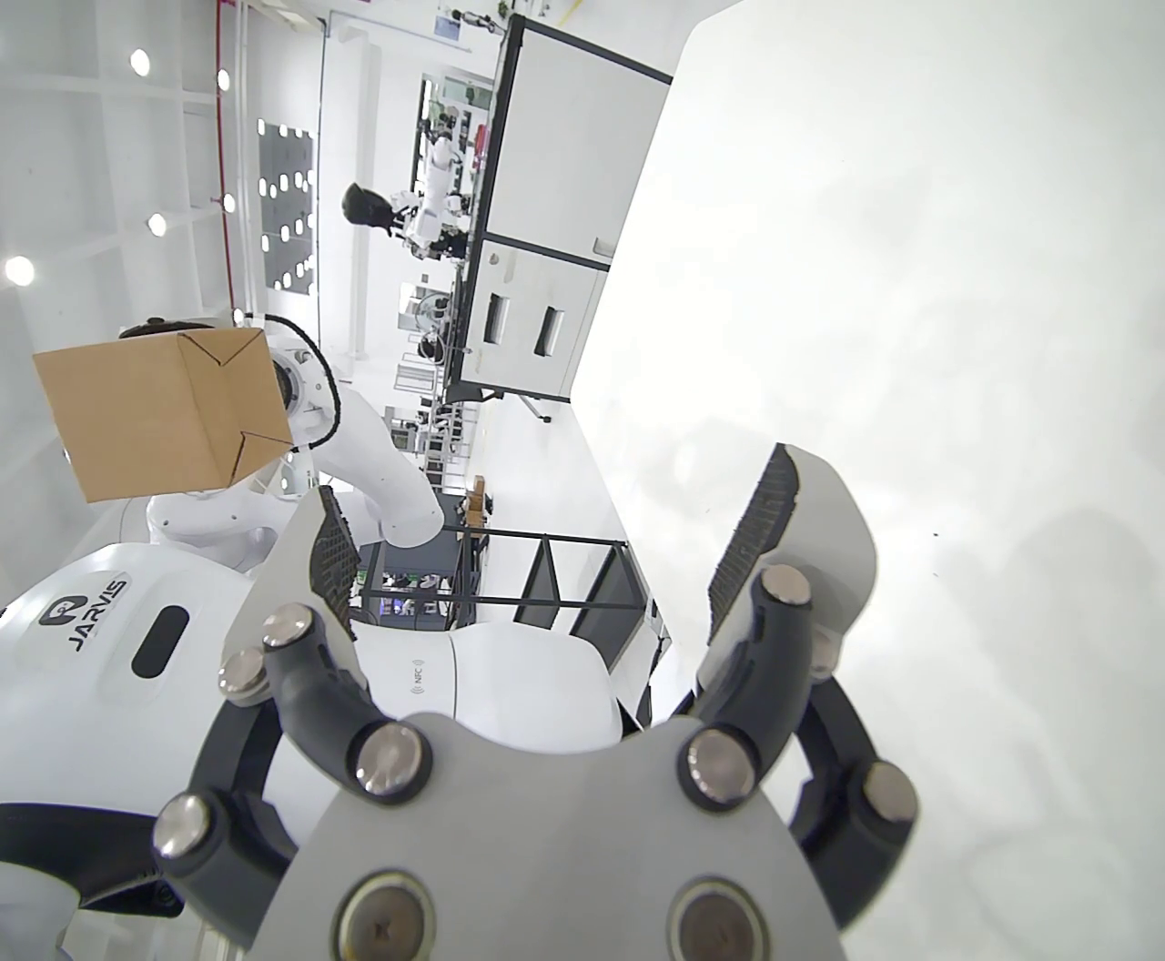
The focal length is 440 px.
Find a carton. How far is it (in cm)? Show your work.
Position in the image: (165, 414)
Endpoints: (154, 336), (175, 493)
Span in the image = sqrt((175 - 154)**2 + (493 - 336)**2) = 158 px
Actual span ~ 8.1 cm
Distance = focal length * actual span / span in the image = 440 * 8.1 / 158 = 22.6 cm
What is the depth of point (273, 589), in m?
0.087
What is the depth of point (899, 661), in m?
0.235
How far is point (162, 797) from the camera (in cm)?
29.6
